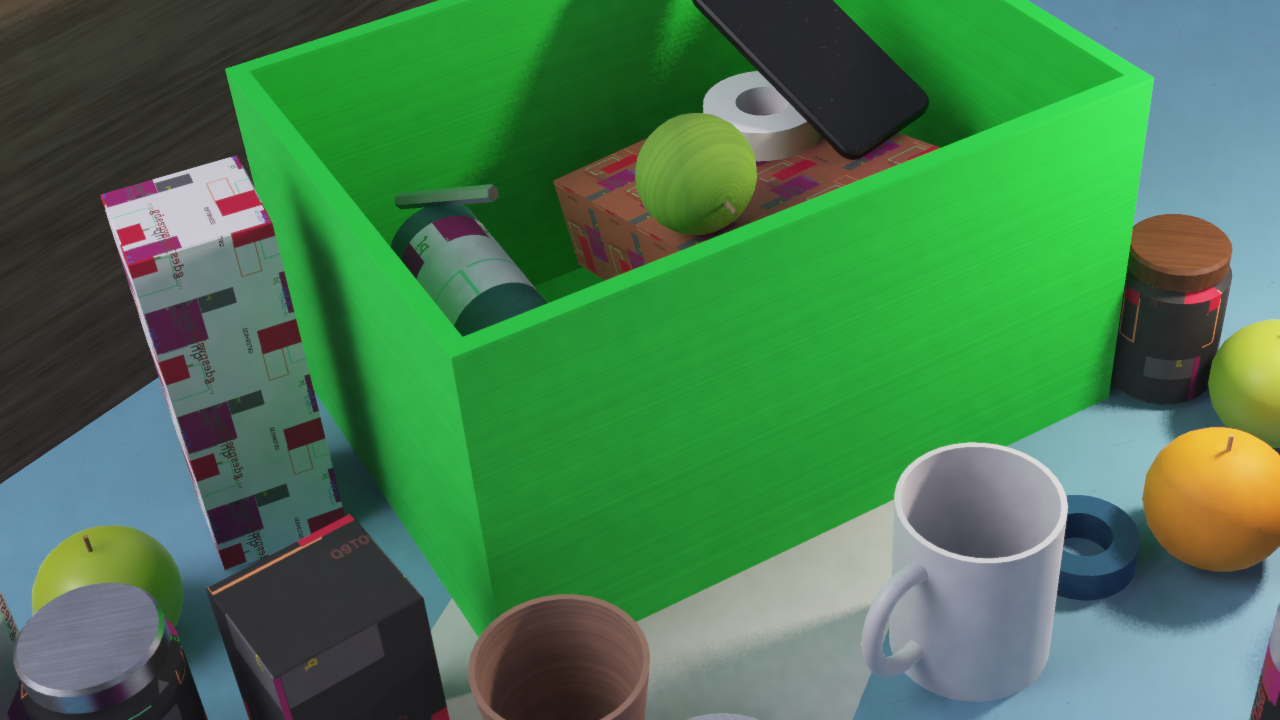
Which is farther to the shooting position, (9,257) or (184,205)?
(9,257)

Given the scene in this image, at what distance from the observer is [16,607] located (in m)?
0.969

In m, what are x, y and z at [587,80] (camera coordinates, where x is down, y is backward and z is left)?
(-0.174, -1.086, 0.033)

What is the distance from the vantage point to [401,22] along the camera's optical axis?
3.271 feet

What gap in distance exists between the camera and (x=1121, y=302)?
994 millimetres

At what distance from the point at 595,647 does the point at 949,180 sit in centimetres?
28.7

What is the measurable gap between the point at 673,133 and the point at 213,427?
0.286 meters

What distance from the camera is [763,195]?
972 mm

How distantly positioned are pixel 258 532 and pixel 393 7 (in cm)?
58.9

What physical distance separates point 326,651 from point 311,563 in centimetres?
5.4

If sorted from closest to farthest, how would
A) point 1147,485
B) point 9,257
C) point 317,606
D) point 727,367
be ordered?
point 317,606
point 727,367
point 1147,485
point 9,257

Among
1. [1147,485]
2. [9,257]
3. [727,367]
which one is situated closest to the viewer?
[727,367]

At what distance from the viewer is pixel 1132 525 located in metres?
0.935

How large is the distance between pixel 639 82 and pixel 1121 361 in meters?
0.344

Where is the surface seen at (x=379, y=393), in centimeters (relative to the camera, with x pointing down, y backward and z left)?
(1.8, -92.4, 13.8)

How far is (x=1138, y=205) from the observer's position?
1186mm

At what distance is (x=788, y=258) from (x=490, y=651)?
0.762 ft

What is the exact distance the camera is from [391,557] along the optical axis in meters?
0.979

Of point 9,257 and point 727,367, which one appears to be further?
point 9,257

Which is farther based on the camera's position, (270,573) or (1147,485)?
(1147,485)

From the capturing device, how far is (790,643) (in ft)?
2.992

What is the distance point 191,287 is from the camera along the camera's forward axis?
33.94 inches

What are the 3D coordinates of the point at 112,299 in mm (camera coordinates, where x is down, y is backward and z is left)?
(-45, -1305, 394)
